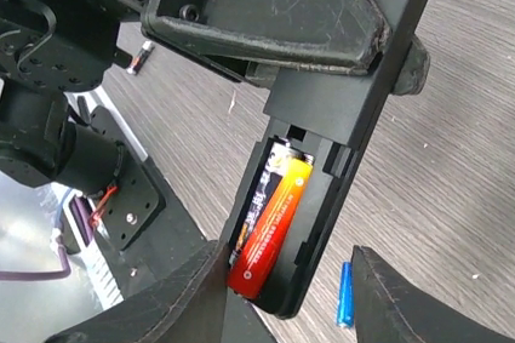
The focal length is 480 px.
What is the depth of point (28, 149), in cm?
38.8
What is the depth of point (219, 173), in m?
0.42
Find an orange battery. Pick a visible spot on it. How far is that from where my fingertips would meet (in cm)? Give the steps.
Where the fingertips would meet: pixel (288, 253), depth ≈ 14.9 cm
Orange battery: pixel (249, 274), depth ≈ 13.7 cm
Ahead = object depth - fingertip depth = 13.7 - 14.9 = -1.2 cm
Right of the fingertips ≈ -1.1 cm
Down from the fingertips ≈ 0.5 cm
Straight-line distance = √(ahead² + right² + down²) = √((-1.2)² + (-1.1)² + 0.5²) = 1.7 cm
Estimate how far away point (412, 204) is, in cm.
31.1
